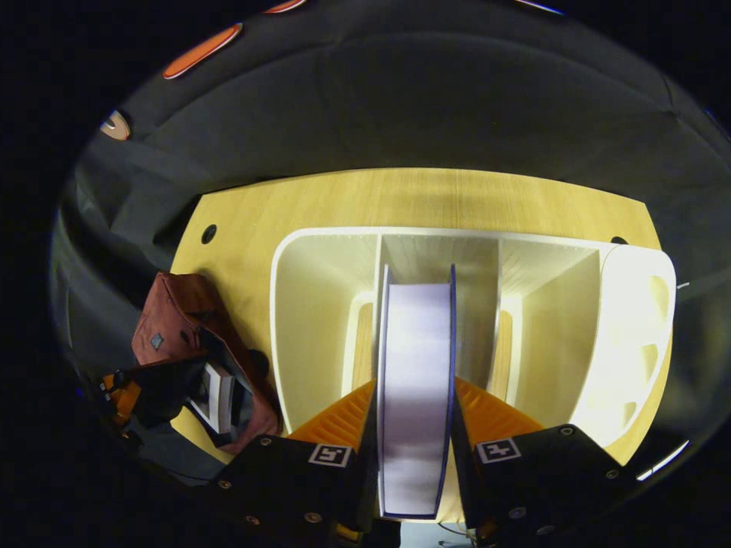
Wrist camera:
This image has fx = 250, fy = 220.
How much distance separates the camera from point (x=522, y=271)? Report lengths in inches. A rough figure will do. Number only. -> 7
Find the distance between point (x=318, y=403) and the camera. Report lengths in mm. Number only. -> 238
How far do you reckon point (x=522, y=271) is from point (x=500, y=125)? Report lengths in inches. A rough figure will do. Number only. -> 7
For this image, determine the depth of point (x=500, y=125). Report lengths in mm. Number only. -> 186
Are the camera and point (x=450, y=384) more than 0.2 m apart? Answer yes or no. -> No.
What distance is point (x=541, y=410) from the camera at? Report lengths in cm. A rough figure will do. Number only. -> 16
